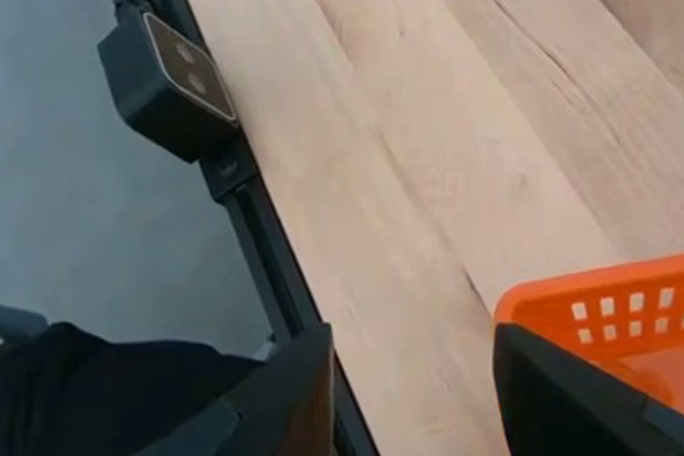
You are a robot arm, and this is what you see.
the small black box at x=169, y=87 breadth (centimetres): 6.2
the small black box at x=169, y=87 observed depth (centimetres): 22.0
